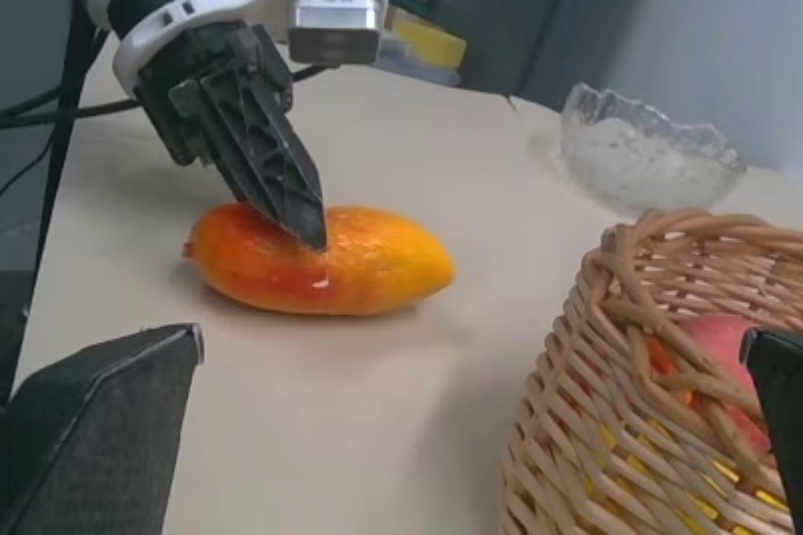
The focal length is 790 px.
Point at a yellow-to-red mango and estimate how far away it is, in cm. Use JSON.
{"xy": [381, 263], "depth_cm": 31.9}
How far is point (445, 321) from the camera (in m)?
0.377
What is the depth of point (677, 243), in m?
0.297
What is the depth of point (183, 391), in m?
0.098
